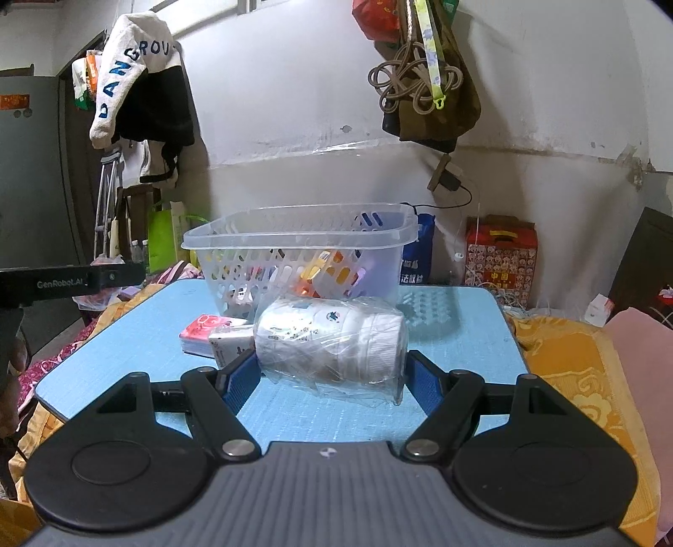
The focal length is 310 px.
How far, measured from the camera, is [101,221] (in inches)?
54.22

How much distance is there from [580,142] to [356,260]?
1034 mm

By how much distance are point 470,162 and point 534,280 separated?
1.601 feet

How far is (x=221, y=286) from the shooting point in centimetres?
37.5

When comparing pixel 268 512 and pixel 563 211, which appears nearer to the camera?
pixel 268 512

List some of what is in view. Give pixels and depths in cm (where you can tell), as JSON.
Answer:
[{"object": "pink-and-white packet", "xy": [202, 335]}, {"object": "small white box", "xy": [231, 343], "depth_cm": 28.1}]

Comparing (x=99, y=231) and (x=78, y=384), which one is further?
(x=99, y=231)

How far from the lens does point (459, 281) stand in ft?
3.501

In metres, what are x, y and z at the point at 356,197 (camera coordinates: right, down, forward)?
(0.083, -0.297, 1.079)

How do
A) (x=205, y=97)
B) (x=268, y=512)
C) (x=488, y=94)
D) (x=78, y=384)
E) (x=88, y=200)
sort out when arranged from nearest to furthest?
(x=268, y=512), (x=78, y=384), (x=488, y=94), (x=205, y=97), (x=88, y=200)

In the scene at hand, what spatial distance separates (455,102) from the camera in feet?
2.153

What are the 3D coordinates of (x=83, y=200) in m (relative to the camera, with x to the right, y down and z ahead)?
(-1.913, -0.619, 1.771)

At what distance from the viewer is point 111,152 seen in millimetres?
1320

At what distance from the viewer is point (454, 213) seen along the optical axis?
3.266 feet

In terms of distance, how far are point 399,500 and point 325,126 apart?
1.137 metres

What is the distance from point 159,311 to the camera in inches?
17.77

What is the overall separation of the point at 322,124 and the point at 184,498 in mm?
1144

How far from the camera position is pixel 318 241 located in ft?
0.984
